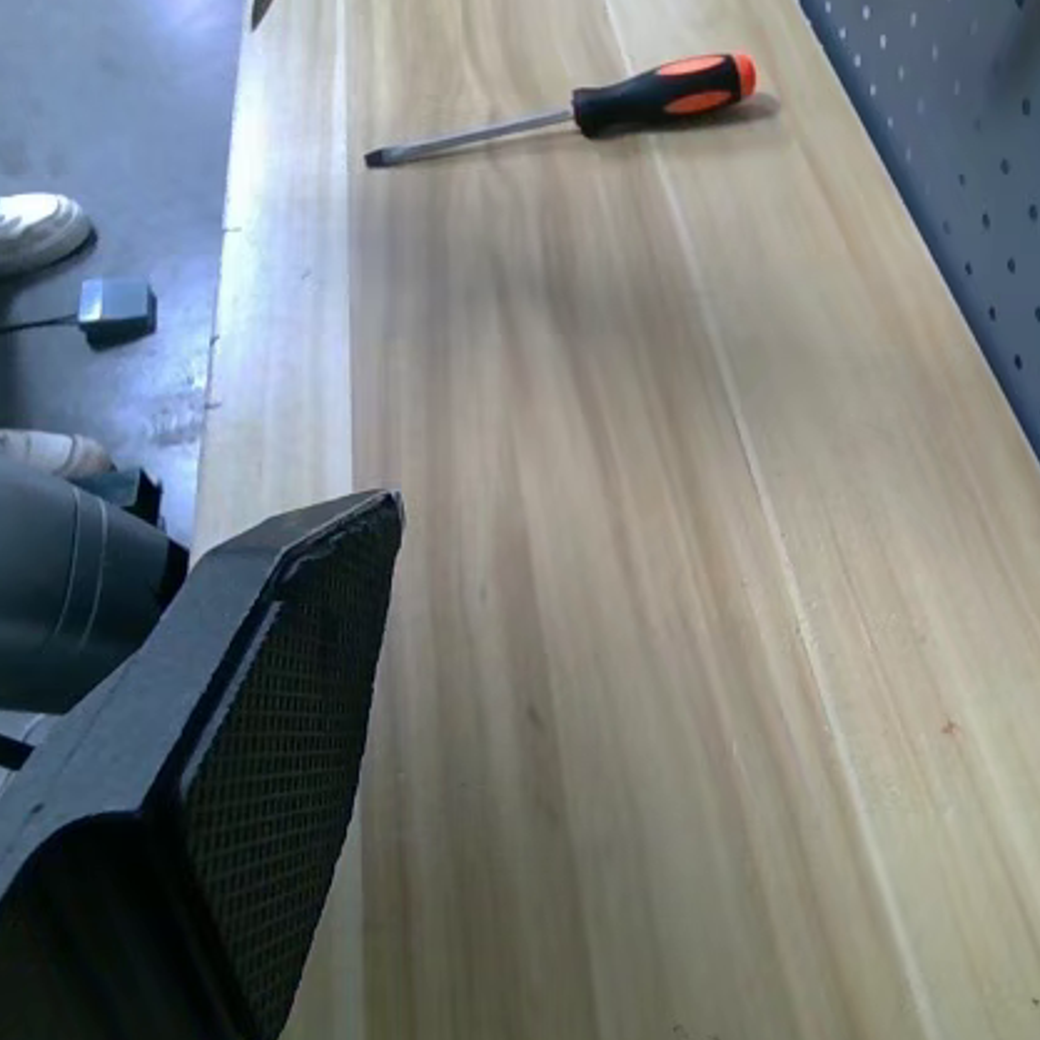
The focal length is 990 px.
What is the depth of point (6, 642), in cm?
37.7
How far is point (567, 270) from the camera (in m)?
0.395
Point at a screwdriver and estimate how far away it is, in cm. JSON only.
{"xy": [702, 86], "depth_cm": 44.7}
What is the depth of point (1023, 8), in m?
0.317
